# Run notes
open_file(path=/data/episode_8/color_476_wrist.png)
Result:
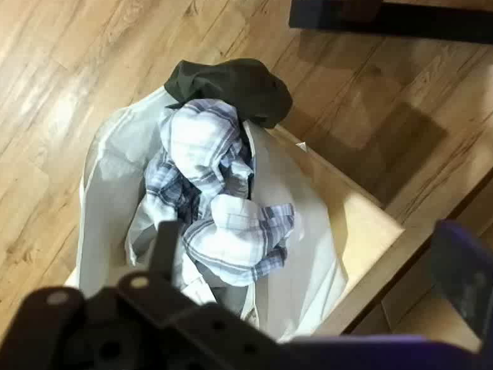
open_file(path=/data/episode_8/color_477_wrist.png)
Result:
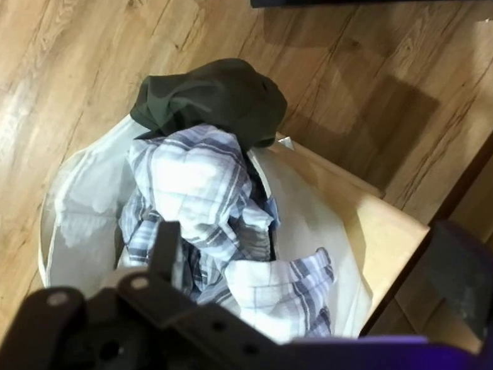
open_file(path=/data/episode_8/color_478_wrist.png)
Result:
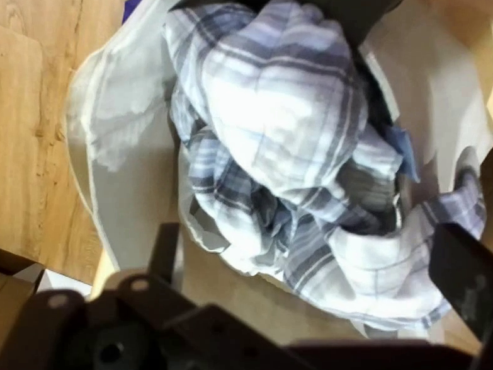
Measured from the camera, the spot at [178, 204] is forty-seven centimetres away.
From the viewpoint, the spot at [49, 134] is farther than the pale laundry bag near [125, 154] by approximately ninety-three centimetres.
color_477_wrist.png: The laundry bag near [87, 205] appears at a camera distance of fifty-two centimetres.
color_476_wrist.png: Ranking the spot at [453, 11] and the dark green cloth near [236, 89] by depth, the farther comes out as the spot at [453, 11].
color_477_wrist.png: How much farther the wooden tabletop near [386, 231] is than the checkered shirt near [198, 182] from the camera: thirty-five centimetres.
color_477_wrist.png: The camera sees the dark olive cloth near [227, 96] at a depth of forty-five centimetres.
